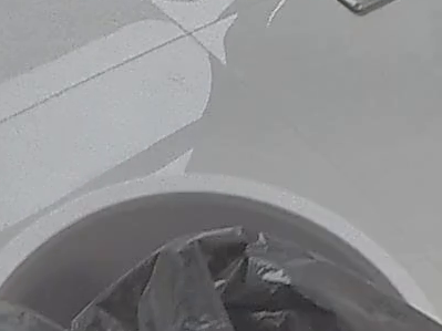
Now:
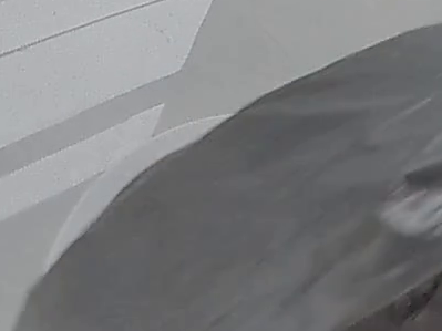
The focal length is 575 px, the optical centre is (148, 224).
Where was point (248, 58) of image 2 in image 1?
[223, 105]
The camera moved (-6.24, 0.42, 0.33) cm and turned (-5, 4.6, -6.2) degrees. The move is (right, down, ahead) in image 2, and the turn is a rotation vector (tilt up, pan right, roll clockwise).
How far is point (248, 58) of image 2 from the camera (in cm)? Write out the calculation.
In image 1: (223, 105)
Lens distortion: too large to triangulate
Depth ≈ 63.1 cm
